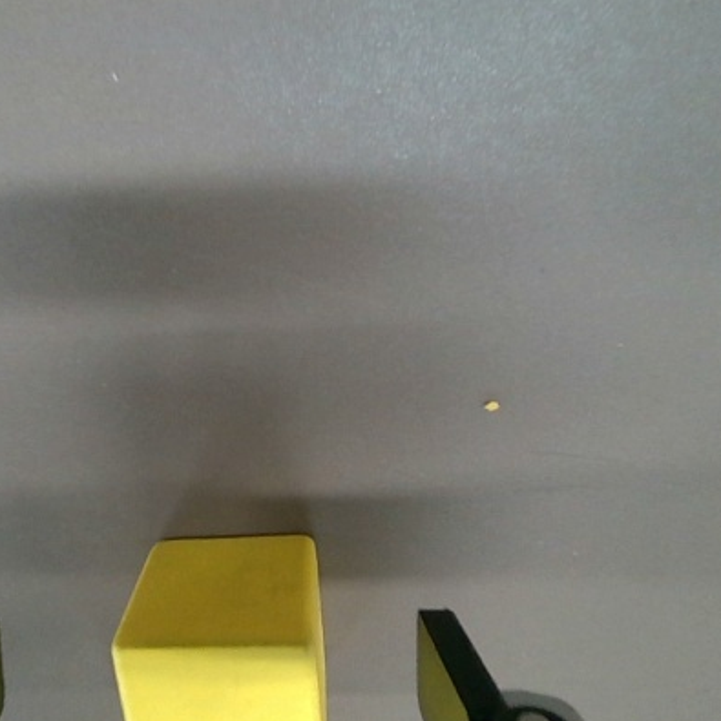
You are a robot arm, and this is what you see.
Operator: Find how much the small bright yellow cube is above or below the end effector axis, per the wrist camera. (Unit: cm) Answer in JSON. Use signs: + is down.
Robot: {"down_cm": 0.5}
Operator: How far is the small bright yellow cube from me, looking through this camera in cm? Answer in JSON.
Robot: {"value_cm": 16.6}
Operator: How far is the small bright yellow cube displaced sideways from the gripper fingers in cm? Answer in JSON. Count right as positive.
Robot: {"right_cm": 0.2}
